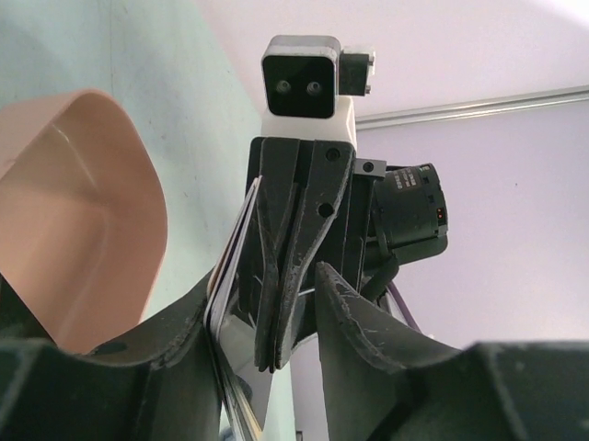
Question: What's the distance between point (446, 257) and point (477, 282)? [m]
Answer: 0.085 meters

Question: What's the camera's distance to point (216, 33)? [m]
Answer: 0.536 meters

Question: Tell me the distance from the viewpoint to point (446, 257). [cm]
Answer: 92.2 centimeters

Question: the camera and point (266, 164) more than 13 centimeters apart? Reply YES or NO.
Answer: YES

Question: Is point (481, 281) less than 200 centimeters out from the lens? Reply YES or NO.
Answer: YES

